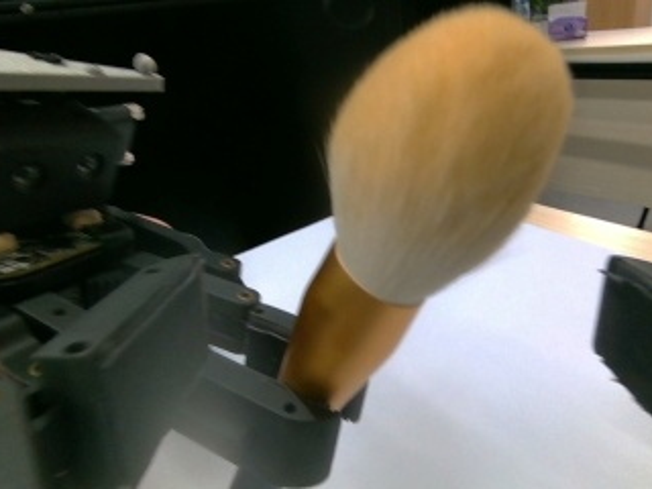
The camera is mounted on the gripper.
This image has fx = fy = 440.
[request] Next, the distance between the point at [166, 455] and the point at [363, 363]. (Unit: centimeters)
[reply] 26.3 cm
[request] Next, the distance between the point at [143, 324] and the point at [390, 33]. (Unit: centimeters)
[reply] 163.3 cm
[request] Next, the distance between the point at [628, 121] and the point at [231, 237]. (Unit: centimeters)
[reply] 129.7 cm
